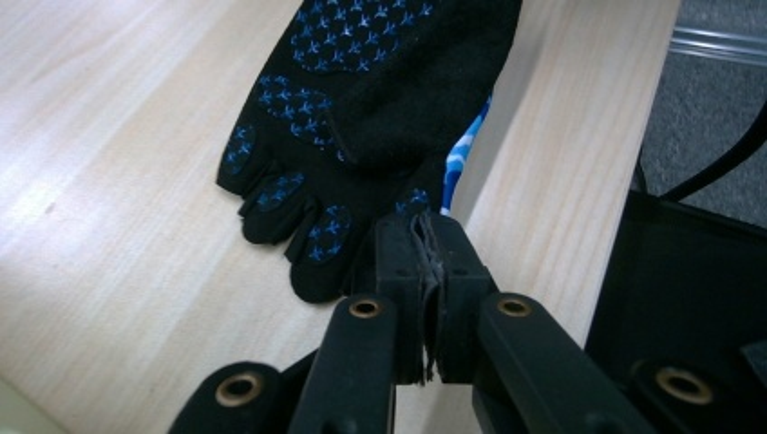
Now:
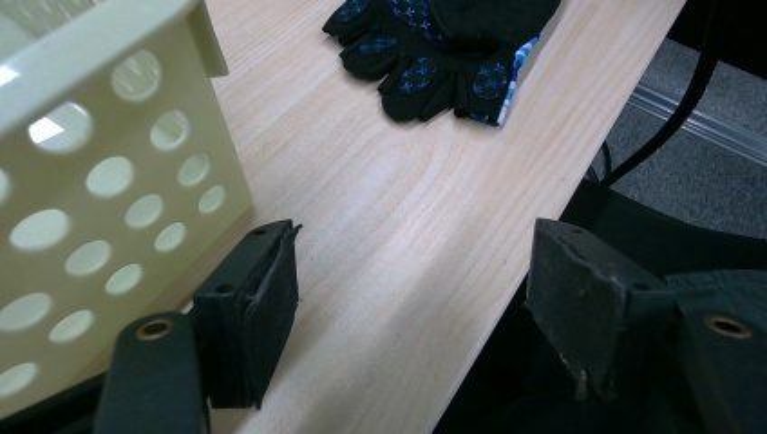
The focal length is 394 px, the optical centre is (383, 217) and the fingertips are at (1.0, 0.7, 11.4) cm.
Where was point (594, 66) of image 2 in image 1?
[571, 139]
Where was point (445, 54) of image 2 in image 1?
[365, 181]
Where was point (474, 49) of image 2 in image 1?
[398, 167]
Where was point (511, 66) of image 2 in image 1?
[440, 184]
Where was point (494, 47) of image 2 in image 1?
[418, 160]
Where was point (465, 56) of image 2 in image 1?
[392, 178]
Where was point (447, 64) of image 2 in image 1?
[366, 206]
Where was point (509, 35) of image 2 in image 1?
[434, 132]
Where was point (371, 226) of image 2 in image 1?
out of view
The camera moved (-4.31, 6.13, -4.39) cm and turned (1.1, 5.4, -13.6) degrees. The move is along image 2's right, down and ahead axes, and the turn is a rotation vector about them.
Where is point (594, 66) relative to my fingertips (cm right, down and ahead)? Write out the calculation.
In image 1: (571, 139)
Lens distortion: small
With the camera's turn undone = (571, 139) rotated by (-1.1, -5.4, 13.6) degrees = (539, 190)
Parallax in y = 190 - 66 = 124 px
Pixels from centre = 190 - 217 = -27 px
Depth = (focal length * move down - pixels from centre * move ahead) / parallax = (394 * 6.13 - (-27) * (-4.39)) / 124 = (2415.22 - 118.53) / 124 = 2296.69 / 124 = 18.5 cm
Right of the camera = (x - centre x) * depth / focal length = (594 - 383) * 18.5 / 394 = 9.9 cm
Down from the camera = (y - centre y) * depth / focal length = (66 - 217) * 18.5 / 394 = -7.1 cm
Offset = (right, down, depth) - fingertips = (9.9, -7.1, 18.5) - (1.0, 0.7, 11.4) = (8.9, -7.8, 7.1) cm
Would closing now pinch that exact spot? no
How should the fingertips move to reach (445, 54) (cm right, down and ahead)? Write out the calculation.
In image 1: (365, 181)
Lens distortion: small
With the camera's turn undone = (365, 181) rotated by (-1.1, -5.4, 13.6) degrees = (336, 181)
Parallax in y = 181 - 54 = 127 px
Pixels from centre = 181 - 217 = -36 px
Depth = (focal length * move down - pixels from centre * move ahead) / parallax = (394 * 6.13 - (-36) * (-4.39)) / 127 = (2415.22 - 158.04) / 127 = 2257.18 / 127 = 17.8 cm
Right of the camera = (x - centre x) * depth / focal length = (445 - 383) * 17.8 / 394 = 2.8 cm
Down from the camera = (y - centre y) * depth / focal length = (54 - 217) * 17.8 / 394 = -7.4 cm
Offset = (right, down, depth) - fingertips = (2.8, -7.4, 17.8) - (1.0, 0.7, 11.4) = (1.8, -8.1, 6.4) cm
Would closing now pinch that exact spot? no
